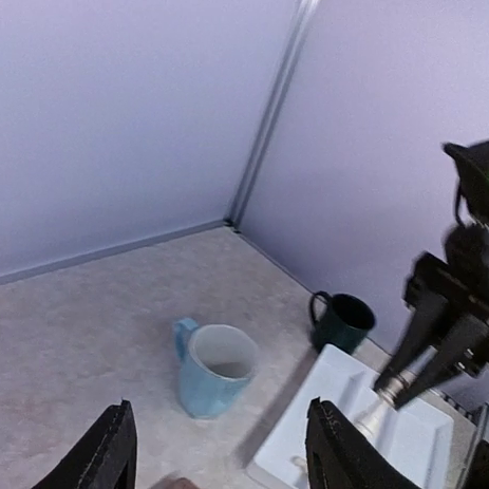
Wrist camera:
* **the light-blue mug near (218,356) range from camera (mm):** 444
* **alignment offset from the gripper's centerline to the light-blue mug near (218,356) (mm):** right 3, down 241
